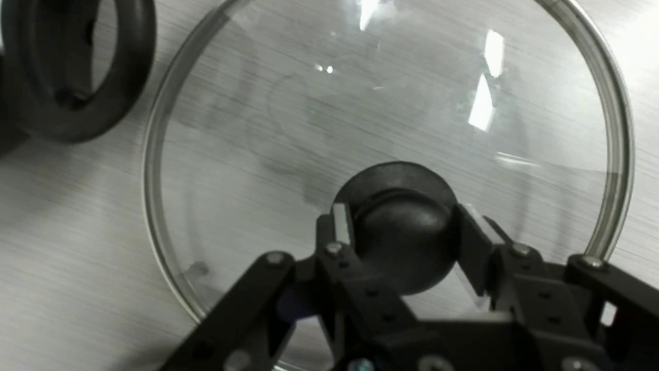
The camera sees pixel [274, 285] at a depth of 10.6 centimeters.
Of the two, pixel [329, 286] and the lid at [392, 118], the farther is the lid at [392, 118].
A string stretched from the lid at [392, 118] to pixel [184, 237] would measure 15.5 centimeters.
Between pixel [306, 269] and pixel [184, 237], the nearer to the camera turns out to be pixel [306, 269].
